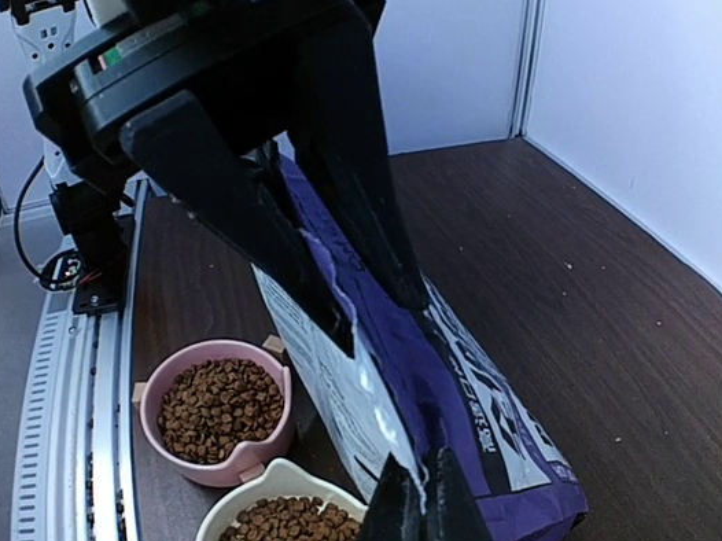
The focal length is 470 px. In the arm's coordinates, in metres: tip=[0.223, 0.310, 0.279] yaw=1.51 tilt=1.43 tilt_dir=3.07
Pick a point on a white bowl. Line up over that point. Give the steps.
White bowl: pixel (282, 479)
Where the gripper would land: below the picture
Error right in the picture ≈ -0.084 m
Error up in the picture ≈ 0.093 m
Picture right, in the arm's axes = (cos(yaw), sin(yaw)) = (cos(1.51), sin(1.51)) = (0.061, 0.998)
Picture up, in the arm's axes = (-sin(yaw), cos(yaw)) = (-0.998, 0.061)
Move = error right × picture right + error up × picture up = -0.084 × (0.061, 0.998) + 0.093 × (-0.998, 0.061) = (-0.098, -0.078) m
New position = tip + move = (0.223, 0.310) + (-0.098, -0.078) = (0.125, 0.232) m
Length of the move = √((-0.098)² + (-0.078)²) = 0.125 m
Lined up to begin with (within 0.02 m)? 0.125 ≥ 0.02, so no
